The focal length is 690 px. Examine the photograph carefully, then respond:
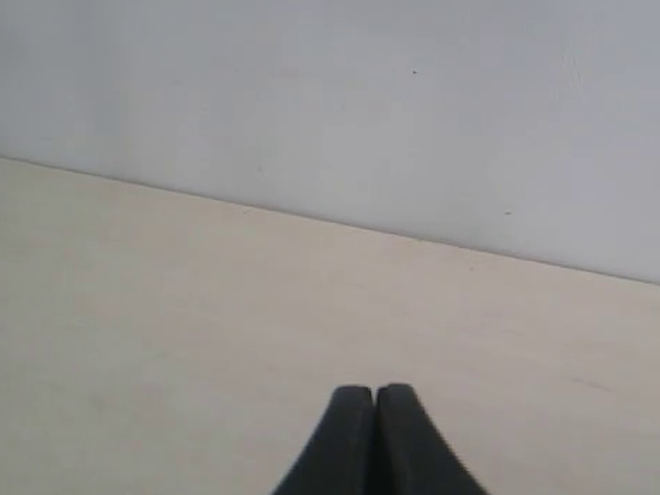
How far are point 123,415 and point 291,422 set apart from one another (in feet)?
0.391

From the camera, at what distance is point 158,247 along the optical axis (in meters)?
0.676

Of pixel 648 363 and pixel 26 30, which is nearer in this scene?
pixel 648 363

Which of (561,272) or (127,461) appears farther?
(561,272)

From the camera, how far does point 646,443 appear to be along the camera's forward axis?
1.533ft

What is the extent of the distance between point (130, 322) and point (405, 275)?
0.786ft

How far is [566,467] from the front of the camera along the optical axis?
454mm

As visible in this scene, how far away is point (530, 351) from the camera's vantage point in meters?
0.543

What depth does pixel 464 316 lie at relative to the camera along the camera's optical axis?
0.580m

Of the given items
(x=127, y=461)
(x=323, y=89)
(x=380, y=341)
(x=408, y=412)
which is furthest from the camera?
(x=323, y=89)

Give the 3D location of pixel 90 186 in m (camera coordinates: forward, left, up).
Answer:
(0.771, 0.258, 0.066)

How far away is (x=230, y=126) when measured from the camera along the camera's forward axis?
0.692 meters

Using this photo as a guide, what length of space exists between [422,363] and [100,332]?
0.261 m

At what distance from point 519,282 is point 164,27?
1.317ft

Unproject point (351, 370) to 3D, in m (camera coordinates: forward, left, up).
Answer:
(0.533, -0.017, -0.094)

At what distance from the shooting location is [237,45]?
63.7 cm

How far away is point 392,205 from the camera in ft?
2.211

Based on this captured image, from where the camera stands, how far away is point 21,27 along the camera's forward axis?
0.720 meters

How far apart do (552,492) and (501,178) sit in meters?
0.278

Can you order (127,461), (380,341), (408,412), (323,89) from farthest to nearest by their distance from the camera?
(323,89)
(380,341)
(127,461)
(408,412)

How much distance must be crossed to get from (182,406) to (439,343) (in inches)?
7.96

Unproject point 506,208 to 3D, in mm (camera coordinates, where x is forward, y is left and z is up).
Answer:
(627, -162, 36)

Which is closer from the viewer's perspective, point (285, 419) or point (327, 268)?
point (285, 419)
